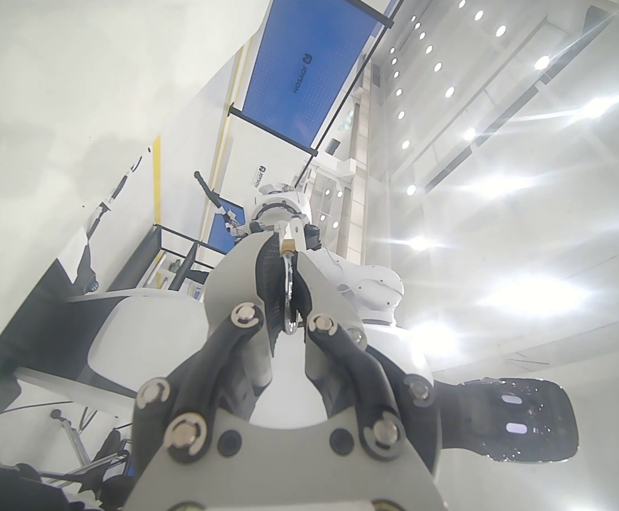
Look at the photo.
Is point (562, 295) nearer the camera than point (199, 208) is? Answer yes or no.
Yes.
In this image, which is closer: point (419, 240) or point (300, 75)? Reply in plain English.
Going with point (300, 75).
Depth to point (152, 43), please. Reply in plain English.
I'd say 0.19 m.
